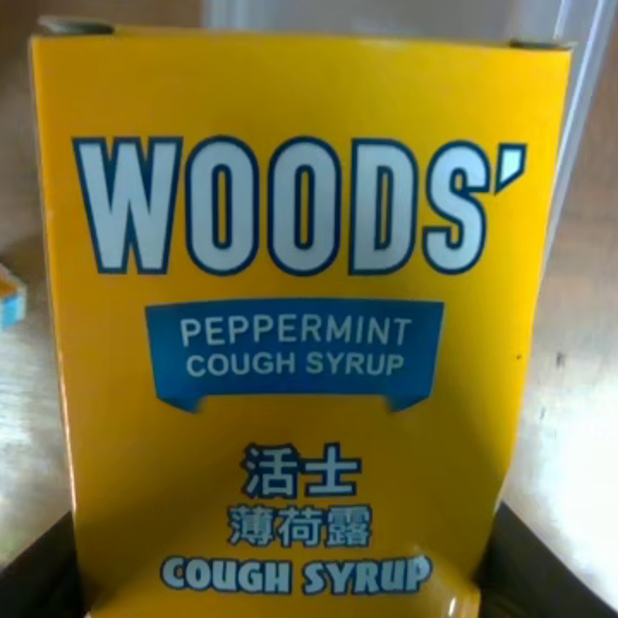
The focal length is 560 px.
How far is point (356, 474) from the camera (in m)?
0.06
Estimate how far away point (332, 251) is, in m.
0.06
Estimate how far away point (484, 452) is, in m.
0.06
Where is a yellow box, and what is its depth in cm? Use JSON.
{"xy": [299, 179], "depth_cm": 5.7}
